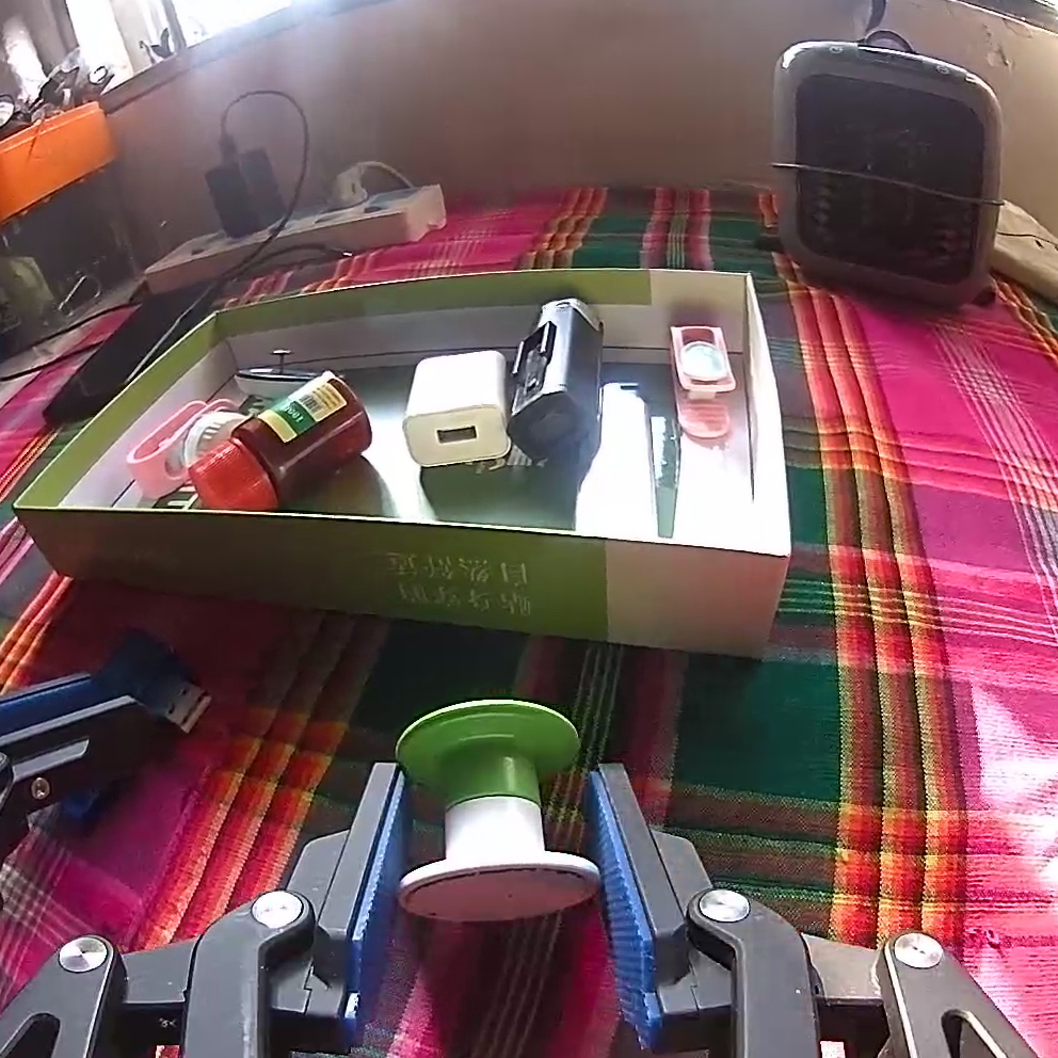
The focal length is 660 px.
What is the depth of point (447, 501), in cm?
19.8
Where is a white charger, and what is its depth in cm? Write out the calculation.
Location: (457, 404)
Edges: (406, 414), (506, 403)
Apparent size = sqrt((506 - 406)^2 + (414 - 403)^2) = 101 px
Real size: about 3.2 cm
Depth = focal length * real size / apparent size = 660 * 3.2 / 101 = 20.9 cm
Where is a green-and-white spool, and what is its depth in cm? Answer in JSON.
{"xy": [486, 756], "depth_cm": 11.2}
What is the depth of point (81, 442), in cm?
21.4
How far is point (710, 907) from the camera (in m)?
0.08
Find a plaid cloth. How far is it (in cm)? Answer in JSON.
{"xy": [1026, 722], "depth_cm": 11.8}
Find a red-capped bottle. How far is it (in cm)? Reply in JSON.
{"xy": [309, 433], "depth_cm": 19.3}
